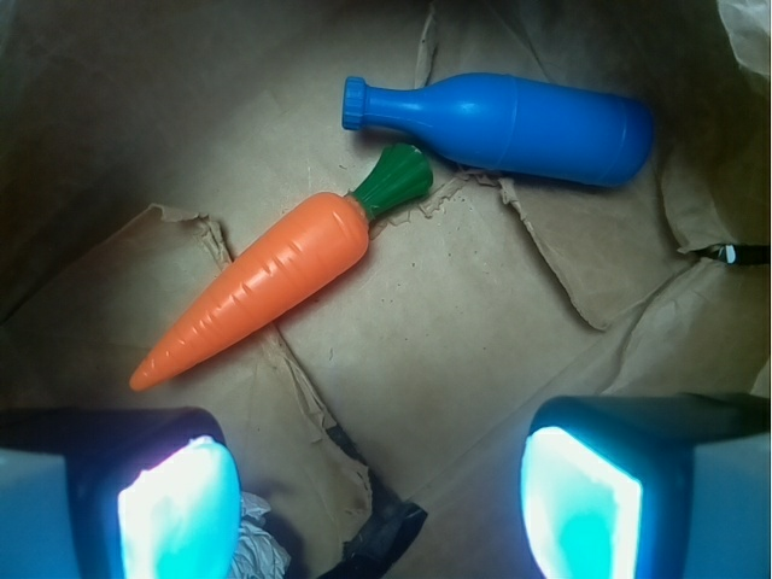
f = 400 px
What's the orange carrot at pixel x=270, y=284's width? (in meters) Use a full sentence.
The physical width of the orange carrot at pixel x=270, y=284 comes out to 0.026 meters.
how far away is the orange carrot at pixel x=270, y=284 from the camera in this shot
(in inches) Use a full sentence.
Along the camera's viewing axis, the orange carrot at pixel x=270, y=284 is 5.2 inches out.
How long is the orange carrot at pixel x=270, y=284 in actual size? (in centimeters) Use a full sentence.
The longest measurement of the orange carrot at pixel x=270, y=284 is around 12.7 centimeters.
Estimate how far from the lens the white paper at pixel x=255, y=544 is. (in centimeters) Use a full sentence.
The depth of the white paper at pixel x=255, y=544 is 12.3 centimeters.
